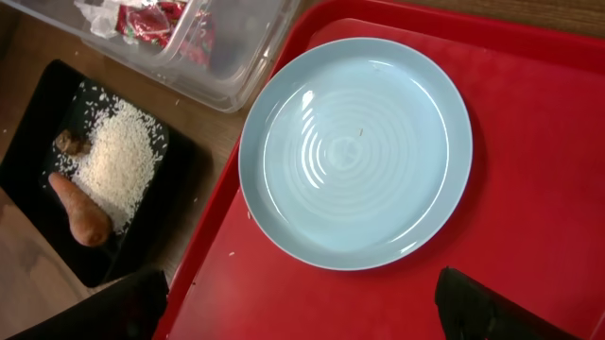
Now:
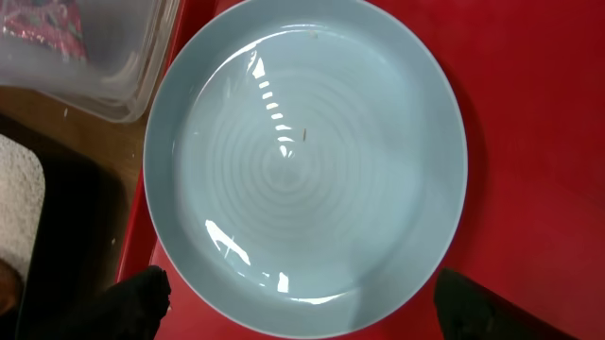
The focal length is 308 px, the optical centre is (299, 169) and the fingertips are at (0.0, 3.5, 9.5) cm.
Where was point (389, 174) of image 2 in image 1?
[417, 165]
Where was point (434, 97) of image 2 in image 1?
[454, 117]
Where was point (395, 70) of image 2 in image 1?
[431, 97]
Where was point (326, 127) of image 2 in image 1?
[376, 128]
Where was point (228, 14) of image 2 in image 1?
[320, 49]
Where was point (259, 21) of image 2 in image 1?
[342, 55]
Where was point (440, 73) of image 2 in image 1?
[461, 102]
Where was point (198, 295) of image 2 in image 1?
[267, 237]
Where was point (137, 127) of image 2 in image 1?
[233, 117]
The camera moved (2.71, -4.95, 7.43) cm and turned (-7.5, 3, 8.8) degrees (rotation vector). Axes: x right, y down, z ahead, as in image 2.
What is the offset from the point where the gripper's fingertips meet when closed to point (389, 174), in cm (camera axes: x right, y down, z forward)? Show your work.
In image 1: (417, 165)
Lens distortion: small
Corrected for the turn = (417, 165) rotated by (7.5, -3, -8.8) degrees = (395, 108)
Parallax in y = 108 - 174 = -66 px
Pixels from centre = 108 - 169 = -61 px
Depth = (focal length · move down - pixels from centre · move ahead) / parallax = (308 · (-4.95) - (-61) · 7.43) / (-66) = (-1524.6 - (-453.23)) / (-66) = -1071.37 / (-66) = 16.2 cm
Right of the camera = (x - centre x) · depth / focal length = (389 - 299) · 16.2 / 308 = 4.7 cm
Down from the camera = (y - centre y) · depth / focal length = (174 - 169) · 16.2 / 308 = 0.3 cm
From the fingertips = (right, down, depth) - fingertips = (4.7, 0.3, 16.2) - (0.0, 3.5, 9.5) = (4.7, -3.2, 6.7) cm
Would the fingertips close on that exact spot? no
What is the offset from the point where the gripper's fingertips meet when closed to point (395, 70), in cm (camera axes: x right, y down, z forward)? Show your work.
In image 1: (431, 97)
Lens distortion: small
Corrected for the turn = (431, 97) rotated by (7.5, -3, -8.8) degrees = (402, 36)
Parallax in y = 36 - 70 = -34 px
Pixels from centre = 36 - 169 = -133 px
Depth = (focal length · move down - pixels from centre · move ahead) / parallax = (308 · (-4.95) - (-133) · 7.43) / (-34) = (-1524.6 - (-988.19)) / (-34) = -536.41 / (-34) = 15.8 cm
Right of the camera = (x - centre x) · depth / focal length = (395 - 299) · 15.8 / 308 = 4.9 cm
Down from the camera = (y - centre y) · depth / focal length = (70 - 169) · 15.8 / 308 = -5.1 cm
From the fingertips = (right, down, depth) - fingertips = (4.9, -5.1, 15.8) - (0.0, 3.5, 9.5) = (4.9, -8.6, 6.3) cm
Would the fingertips close on that exact spot? no
